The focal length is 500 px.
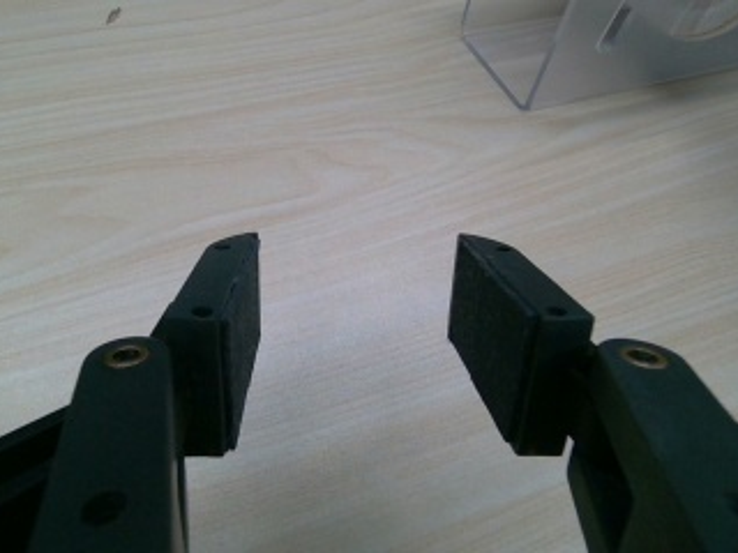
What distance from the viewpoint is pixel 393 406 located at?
0.154 m

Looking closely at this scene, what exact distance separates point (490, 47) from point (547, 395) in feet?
0.745

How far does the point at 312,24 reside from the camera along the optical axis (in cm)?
26.3

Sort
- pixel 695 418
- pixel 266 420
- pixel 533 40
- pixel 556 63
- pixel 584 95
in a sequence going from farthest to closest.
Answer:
pixel 533 40
pixel 584 95
pixel 556 63
pixel 266 420
pixel 695 418

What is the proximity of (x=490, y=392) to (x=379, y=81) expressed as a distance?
18.6 centimetres

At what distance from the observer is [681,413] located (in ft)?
0.213

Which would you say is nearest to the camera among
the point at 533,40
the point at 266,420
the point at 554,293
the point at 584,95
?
the point at 554,293

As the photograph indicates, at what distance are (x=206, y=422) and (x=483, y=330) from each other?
0.178 feet

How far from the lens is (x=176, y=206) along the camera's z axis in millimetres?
187

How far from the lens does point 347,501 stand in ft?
0.451

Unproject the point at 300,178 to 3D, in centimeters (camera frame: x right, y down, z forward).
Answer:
(-2.8, -4.0, 20.2)

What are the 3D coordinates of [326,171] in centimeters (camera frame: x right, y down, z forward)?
(-1.8, -4.3, 20.5)

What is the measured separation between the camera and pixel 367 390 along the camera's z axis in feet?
0.512

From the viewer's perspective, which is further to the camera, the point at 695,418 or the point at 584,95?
the point at 584,95

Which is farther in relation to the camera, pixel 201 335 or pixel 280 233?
pixel 280 233

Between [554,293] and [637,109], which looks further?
[637,109]

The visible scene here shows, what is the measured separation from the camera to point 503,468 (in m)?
0.148

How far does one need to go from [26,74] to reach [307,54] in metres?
0.134

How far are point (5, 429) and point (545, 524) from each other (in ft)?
0.509

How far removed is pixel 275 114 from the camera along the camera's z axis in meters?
0.222

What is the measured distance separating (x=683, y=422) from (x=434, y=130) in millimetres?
182

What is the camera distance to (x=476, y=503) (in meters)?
0.142

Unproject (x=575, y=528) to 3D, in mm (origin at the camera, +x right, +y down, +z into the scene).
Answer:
(56, 69, 141)
